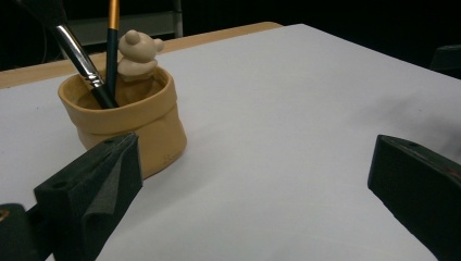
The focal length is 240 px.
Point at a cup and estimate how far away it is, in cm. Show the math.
Pixel: (146, 114)
Opposite edges: (79, 133), (177, 111)
Size in pixels = sqrt((177 - 79)^2 + (133 - 111)^2) = 100 px
Actual size ≈ 7.1 cm
Distance = focal length * actual size / size in pixels = 240 * 7.1 / 100 = 17.0 cm
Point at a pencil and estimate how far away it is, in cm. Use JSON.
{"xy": [111, 37], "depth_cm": 18.1}
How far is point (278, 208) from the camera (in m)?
0.193
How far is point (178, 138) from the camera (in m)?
0.207
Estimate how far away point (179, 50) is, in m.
0.413
